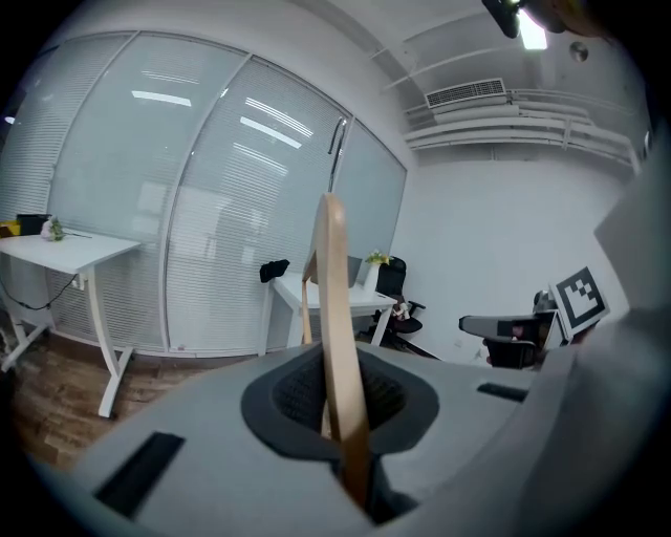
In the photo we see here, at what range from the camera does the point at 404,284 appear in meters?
2.013

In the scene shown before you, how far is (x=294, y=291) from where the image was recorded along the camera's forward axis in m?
0.782

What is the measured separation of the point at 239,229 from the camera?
0.946 metres

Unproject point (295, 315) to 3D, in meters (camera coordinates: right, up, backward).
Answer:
(-0.185, -0.229, -0.715)

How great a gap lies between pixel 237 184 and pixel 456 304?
2354 millimetres

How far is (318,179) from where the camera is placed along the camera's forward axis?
3.959 ft

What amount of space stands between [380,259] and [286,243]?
2.359 feet

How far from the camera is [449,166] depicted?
1.714 m

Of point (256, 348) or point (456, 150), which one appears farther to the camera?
point (456, 150)

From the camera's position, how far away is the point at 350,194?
4.726ft

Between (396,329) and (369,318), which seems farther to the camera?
(369,318)

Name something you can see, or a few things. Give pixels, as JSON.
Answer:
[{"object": "hanger", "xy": [337, 314]}]

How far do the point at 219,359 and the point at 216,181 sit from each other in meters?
1.290

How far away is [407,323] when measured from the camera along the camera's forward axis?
1606 mm

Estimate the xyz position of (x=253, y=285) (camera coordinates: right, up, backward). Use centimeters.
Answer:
(-59.7, -14.1, -108.6)

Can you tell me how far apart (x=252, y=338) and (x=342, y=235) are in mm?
1398

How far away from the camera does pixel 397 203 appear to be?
1926 mm

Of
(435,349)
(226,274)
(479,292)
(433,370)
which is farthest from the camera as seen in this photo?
(435,349)
